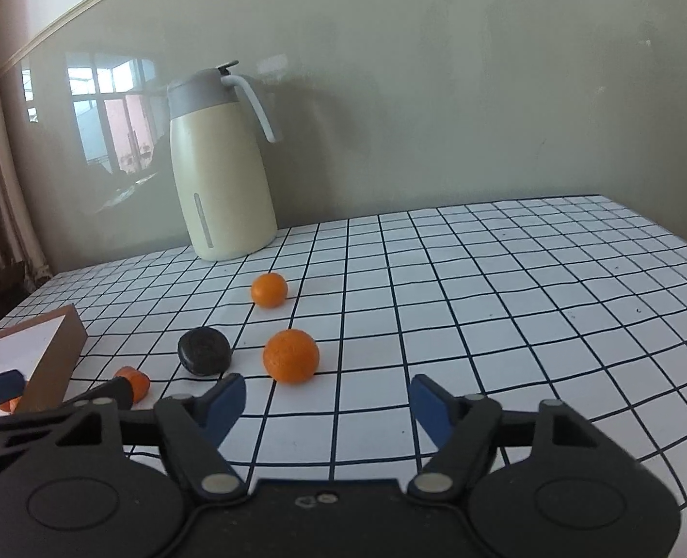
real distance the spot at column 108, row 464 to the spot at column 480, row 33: 66.1 centimetres
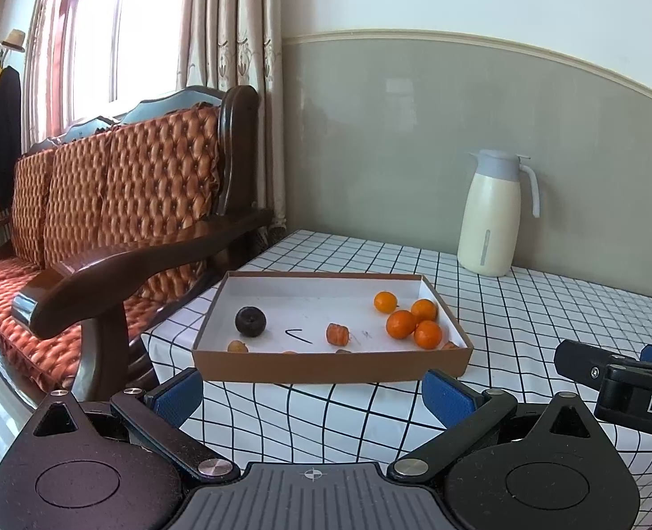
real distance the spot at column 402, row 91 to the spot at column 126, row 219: 84.5 centimetres
